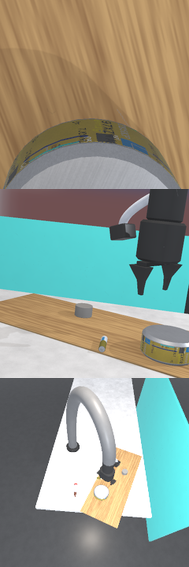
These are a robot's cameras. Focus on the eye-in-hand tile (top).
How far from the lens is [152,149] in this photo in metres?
0.165

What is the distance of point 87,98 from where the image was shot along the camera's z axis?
173mm

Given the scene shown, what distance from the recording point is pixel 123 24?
6.45 inches

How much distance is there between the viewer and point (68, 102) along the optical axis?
17.3 centimetres
